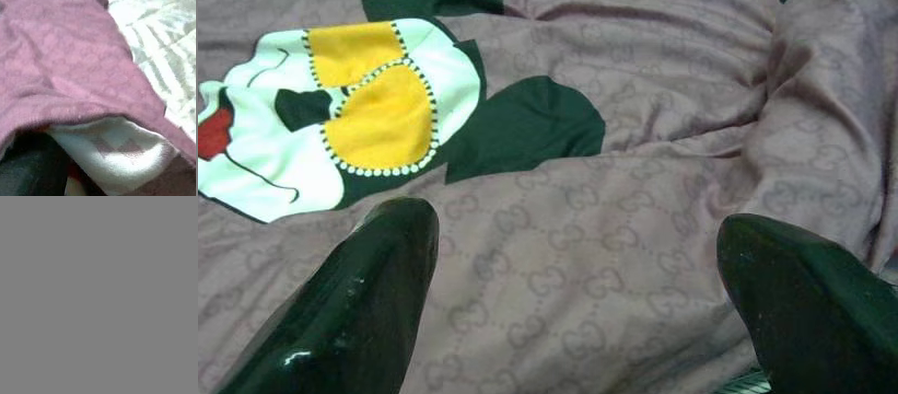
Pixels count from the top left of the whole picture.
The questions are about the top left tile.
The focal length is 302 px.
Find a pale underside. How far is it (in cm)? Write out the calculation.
Location: (112, 154)
Edge pixels: (83, 171), (133, 122)
Span in the image = sqrt((133 - 83)^2 + (171 - 122)^2) = 70 px
Real span ≈ 1.9 cm
Depth = focal length * real span / span in the image = 302 * 1.9 / 70 = 8.2 cm
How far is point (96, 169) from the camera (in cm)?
8.0
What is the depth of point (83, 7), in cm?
51.8
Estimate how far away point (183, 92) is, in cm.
36.9
